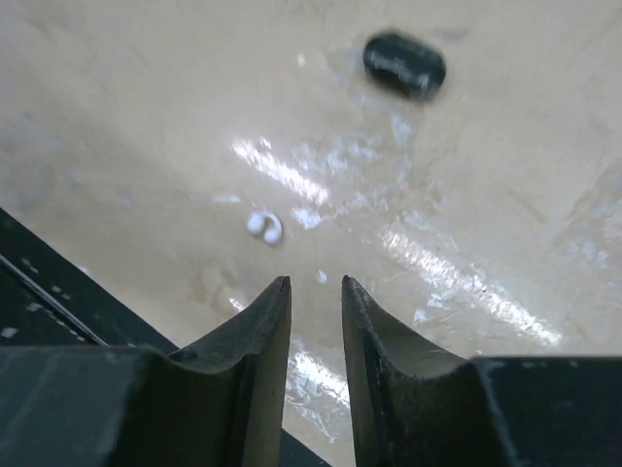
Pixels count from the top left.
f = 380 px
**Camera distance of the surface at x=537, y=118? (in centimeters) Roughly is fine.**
29 cm

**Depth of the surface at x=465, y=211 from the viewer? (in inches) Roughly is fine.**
11 in

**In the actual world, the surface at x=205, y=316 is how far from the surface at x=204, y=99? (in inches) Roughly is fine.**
7 in

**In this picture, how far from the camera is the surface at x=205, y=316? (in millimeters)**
298 mm

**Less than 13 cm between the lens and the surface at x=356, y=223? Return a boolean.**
False

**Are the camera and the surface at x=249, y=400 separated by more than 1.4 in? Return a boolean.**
True

